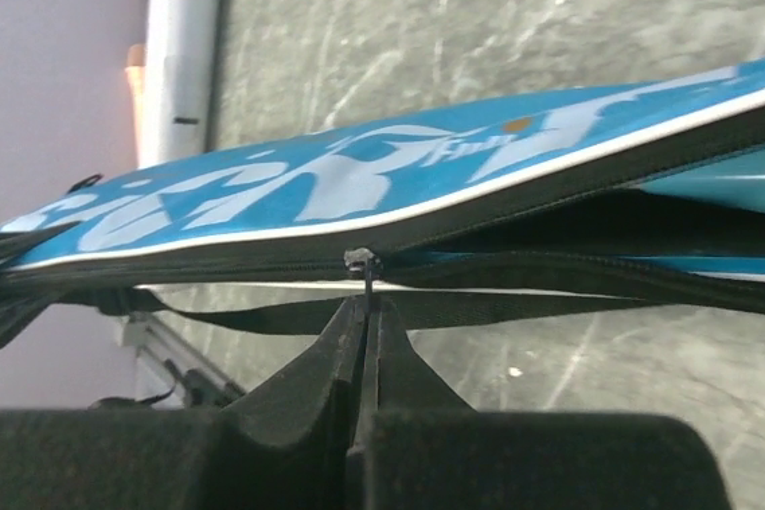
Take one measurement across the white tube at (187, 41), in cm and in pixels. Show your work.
Physical size ≈ 6.5 cm
Edge pixels: (147, 39), (214, 43)
Apparent size = √((214 − 147)² + (43 − 39)²) = 67 px
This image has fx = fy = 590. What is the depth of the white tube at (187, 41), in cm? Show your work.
Depth = focal length × physical size ÷ apparent size = 590 × 6.5 ÷ 67 = 57.2 cm
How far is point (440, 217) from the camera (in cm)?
13.8
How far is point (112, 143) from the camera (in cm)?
75.6
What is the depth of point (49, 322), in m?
0.742
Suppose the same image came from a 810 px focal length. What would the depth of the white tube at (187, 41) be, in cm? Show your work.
Depth = focal length × physical size ÷ apparent size = 810 × 6.5 ÷ 67 = 78.6 cm
